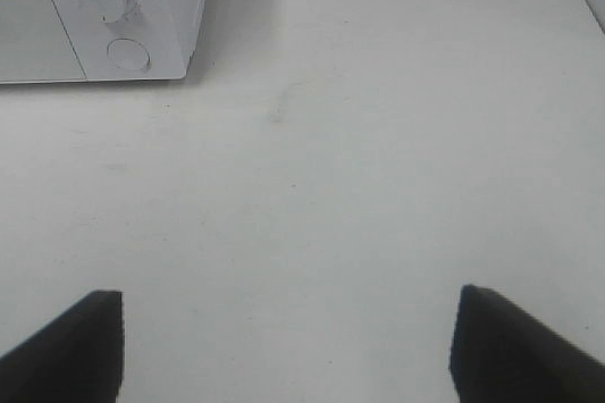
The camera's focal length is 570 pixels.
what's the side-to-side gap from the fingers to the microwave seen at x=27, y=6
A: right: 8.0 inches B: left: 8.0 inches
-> B: left: 8.0 inches
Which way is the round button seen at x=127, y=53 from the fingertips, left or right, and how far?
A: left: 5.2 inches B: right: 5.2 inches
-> A: left: 5.2 inches
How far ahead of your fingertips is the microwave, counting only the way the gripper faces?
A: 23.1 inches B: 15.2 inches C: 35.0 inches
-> B: 15.2 inches
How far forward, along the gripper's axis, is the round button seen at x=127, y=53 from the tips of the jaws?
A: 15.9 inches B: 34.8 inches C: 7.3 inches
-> A: 15.9 inches
